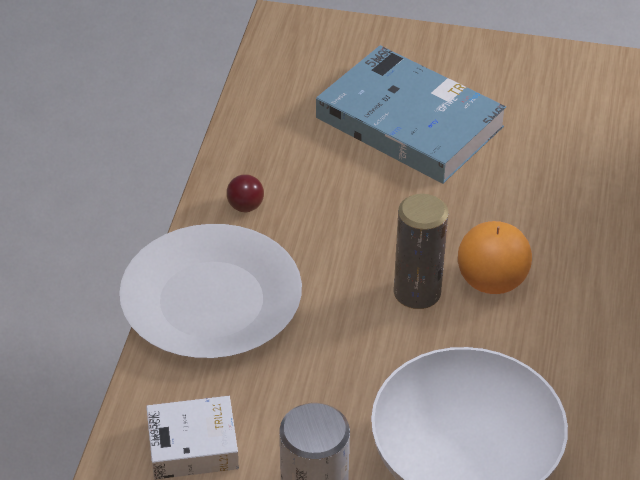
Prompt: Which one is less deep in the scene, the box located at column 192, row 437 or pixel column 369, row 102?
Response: box located at column 192, row 437

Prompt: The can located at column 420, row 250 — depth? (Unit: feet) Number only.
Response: 5.4

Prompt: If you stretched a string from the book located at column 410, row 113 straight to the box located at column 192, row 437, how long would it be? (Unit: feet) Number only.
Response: 1.8

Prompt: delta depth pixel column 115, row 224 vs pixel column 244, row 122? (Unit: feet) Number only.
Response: 2.4

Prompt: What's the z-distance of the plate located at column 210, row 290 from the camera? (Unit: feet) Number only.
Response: 5.7

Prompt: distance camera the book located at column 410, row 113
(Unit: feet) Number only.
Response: 6.2

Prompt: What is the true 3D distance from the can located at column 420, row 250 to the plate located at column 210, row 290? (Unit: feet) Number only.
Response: 0.8

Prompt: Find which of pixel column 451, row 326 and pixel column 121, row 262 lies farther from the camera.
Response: pixel column 121, row 262

